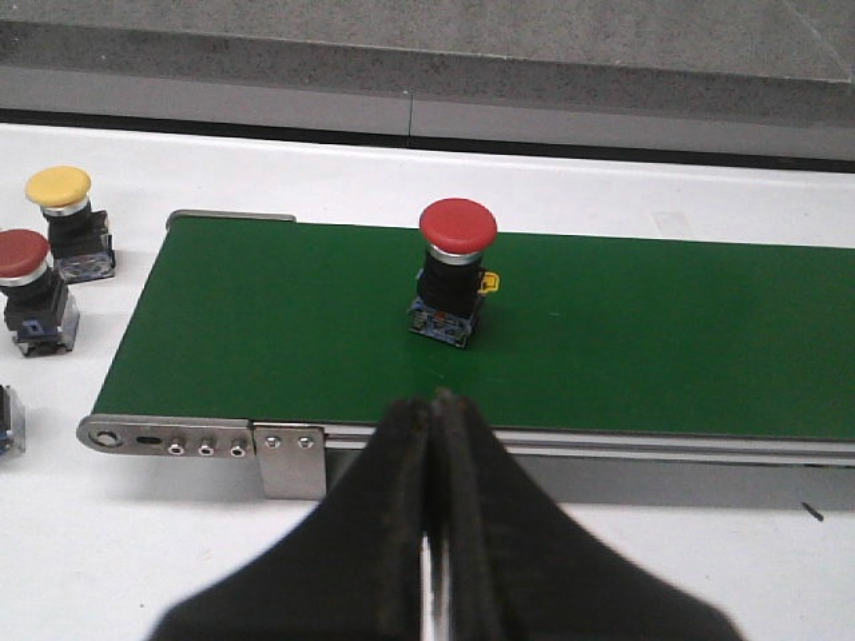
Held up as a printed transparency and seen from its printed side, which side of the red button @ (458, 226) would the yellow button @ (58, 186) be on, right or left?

Left.

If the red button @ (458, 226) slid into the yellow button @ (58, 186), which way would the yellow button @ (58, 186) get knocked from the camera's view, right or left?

Left.

